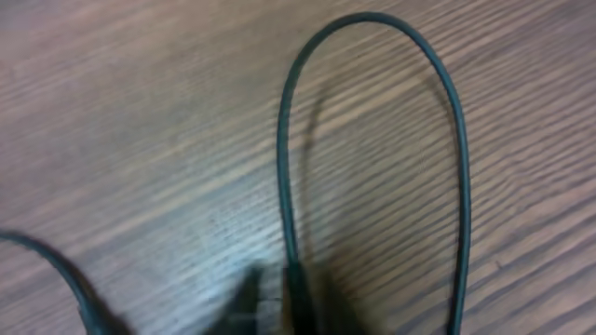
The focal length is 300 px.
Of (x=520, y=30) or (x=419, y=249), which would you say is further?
(x=520, y=30)

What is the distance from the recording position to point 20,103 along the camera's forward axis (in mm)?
162

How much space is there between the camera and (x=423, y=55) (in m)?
0.167

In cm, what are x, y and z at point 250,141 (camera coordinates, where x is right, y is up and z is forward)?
(-2.3, 1.2, 15.2)

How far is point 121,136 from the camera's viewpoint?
15.5 cm

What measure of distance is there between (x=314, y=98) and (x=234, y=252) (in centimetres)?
8.7

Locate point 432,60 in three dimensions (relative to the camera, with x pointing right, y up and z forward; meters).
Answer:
(0.073, 0.057, 0.161)

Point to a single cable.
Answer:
[282, 159]

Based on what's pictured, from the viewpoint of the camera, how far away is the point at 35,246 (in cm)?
13.7

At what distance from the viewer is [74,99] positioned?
0.533ft

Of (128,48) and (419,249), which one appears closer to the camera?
(419,249)

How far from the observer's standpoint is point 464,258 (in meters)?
0.131

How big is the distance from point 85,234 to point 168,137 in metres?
0.059

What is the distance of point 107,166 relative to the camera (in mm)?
150

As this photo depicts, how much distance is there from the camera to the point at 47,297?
131 millimetres

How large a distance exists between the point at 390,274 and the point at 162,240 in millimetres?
103

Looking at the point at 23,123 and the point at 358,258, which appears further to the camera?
the point at 23,123

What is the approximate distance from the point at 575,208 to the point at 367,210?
0.096 meters
